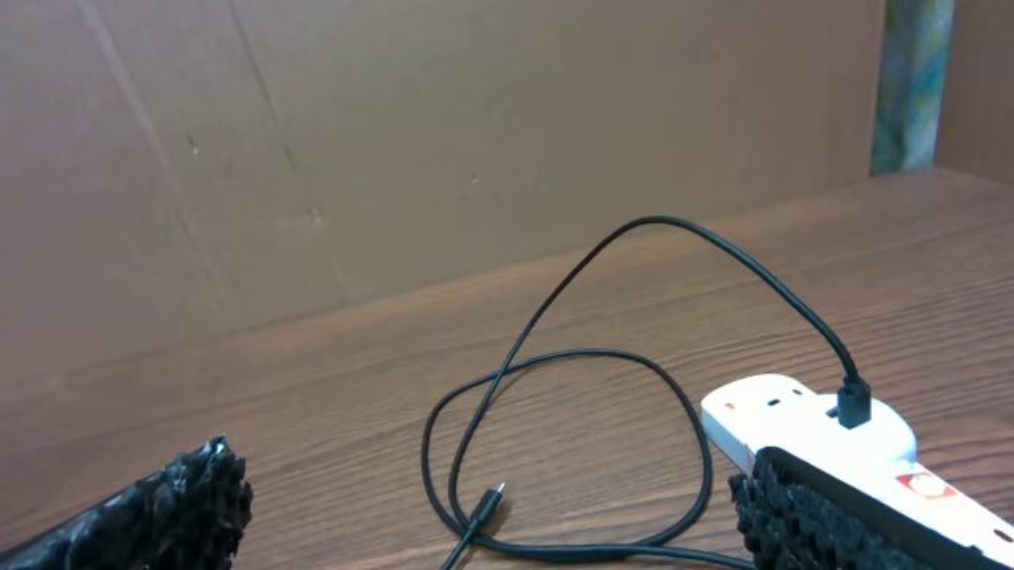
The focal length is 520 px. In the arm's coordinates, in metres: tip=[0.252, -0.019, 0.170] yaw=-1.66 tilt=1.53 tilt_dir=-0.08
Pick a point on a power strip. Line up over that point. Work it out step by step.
Power strip: pixel (867, 453)
Spot straight below the gripper: below the picture
Gap right in the picture ~ 0.137 m
Gap up in the picture ~ 0.103 m
Picture right, in the arm's axes = (cos(yaw), sin(yaw)) = (cos(-1.66), sin(-1.66)) = (-0.089, -0.996)
Picture up, in the arm's axes = (-sin(yaw), cos(yaw)) = (0.996, -0.089)
Move = gap right * picture right + gap up * picture up = 0.137 * (-0.089, -0.996) + 0.103 * (0.996, -0.089) = (0.090, -0.146) m
Goal = tip + move = (0.252, -0.019) + (0.090, -0.146) = (0.342, -0.165) m
Distance to move = sqrt(0.090**2 + (-0.146)**2) = 0.172 m
Already lined up (within 0.02 m)? 0.172 >= 0.02, so no
